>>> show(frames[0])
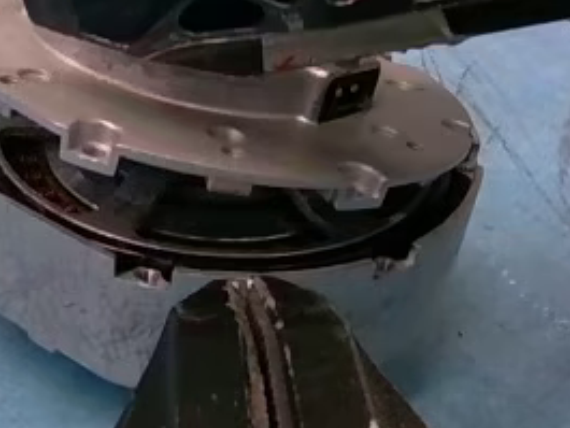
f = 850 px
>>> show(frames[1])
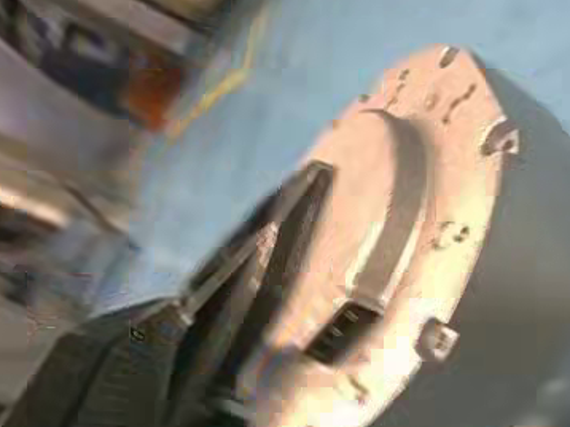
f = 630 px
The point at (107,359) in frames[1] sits 2.9 inches from the camera.
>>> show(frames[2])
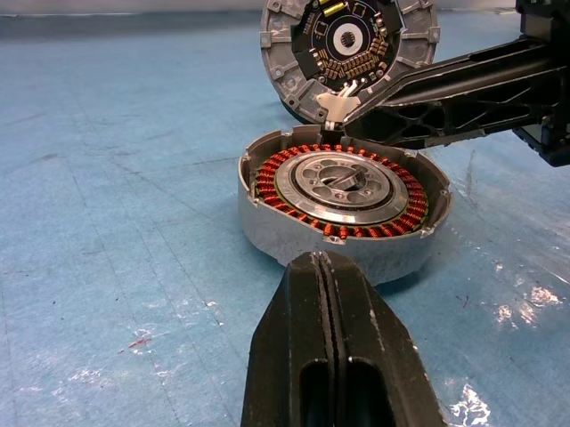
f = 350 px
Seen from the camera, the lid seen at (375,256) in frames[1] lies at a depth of 3.8 inches.
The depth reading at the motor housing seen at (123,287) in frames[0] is 4.5 inches.
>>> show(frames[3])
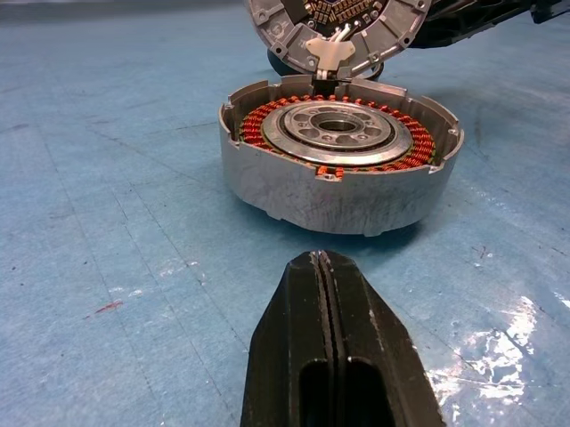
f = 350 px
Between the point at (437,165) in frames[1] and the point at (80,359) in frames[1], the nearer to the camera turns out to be the point at (80,359) in frames[1].
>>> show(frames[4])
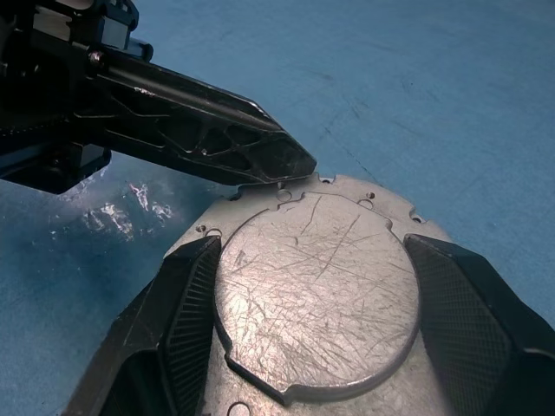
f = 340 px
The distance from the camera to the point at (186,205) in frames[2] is 6.9 inches.
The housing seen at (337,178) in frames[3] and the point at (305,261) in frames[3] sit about 1.1 inches from each other.
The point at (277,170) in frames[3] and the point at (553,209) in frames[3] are 4.9 inches apart.
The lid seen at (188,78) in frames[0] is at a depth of 4.7 inches.
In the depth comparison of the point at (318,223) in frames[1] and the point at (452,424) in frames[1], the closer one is the point at (452,424) in frames[1].
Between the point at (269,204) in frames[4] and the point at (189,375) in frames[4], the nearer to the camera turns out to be the point at (189,375) in frames[4].
